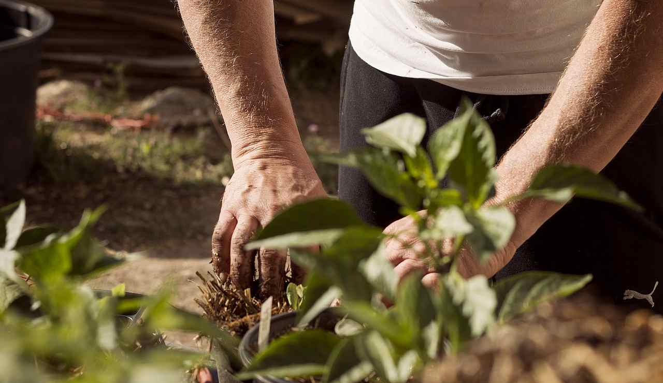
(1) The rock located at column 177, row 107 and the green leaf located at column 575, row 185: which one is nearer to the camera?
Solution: green leaf
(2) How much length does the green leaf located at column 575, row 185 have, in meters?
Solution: 0.088
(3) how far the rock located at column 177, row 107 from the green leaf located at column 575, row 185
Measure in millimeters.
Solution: 3317
